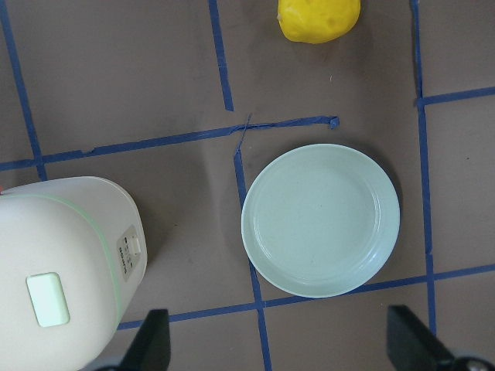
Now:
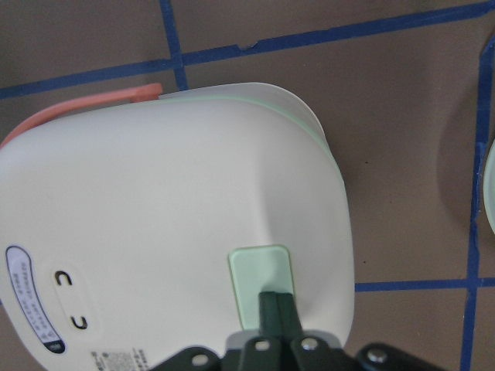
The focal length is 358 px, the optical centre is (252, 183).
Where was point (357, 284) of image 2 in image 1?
[181, 314]
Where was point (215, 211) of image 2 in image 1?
[17, 256]
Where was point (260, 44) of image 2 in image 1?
[96, 150]
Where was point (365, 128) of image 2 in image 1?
[171, 202]
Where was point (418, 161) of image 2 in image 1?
[208, 222]
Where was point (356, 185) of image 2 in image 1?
[171, 240]
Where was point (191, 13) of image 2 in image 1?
[48, 130]
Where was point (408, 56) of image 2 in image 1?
[191, 157]
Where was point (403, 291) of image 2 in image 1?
[214, 316]
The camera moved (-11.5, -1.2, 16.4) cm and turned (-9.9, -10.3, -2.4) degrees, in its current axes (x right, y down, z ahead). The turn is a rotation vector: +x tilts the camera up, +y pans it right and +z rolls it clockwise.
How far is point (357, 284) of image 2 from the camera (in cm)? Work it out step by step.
Match in image 1: (181, 314)
Lens distortion: small
Without the rotation = (181, 314) rotated by (9.9, 10.3, 2.4) degrees = (244, 244)
Parallax in x = 244 - 357 = -113 px
Pixels from centre = 244 - 252 = -8 px
Depth = (focal length · move right - pixels from centre · move ahead) / parallax = (358 · (-11.5) - (-8) · 16.4) / (-113) = (-4117 - (-131.2)) / (-113) = -3985.8 / (-113) = 35.3 cm
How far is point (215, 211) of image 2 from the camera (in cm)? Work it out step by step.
Match in image 1: (17, 256)
Lens distortion: small
Without the rotation = (17, 256) rotated by (9.9, 10.3, 2.4) degrees = (102, 182)
Parallax in x = 102 - 215 = -113 px
Pixels from centre = 102 - 252 = -150 px
Depth = (focal length · move right - pixels from centre · move ahead) / parallax = (358 · (-11.5) - (-150) · 16.4) / (-113) = (-4117 - (-2460)) / (-113) = -1657 / (-113) = 14.7 cm
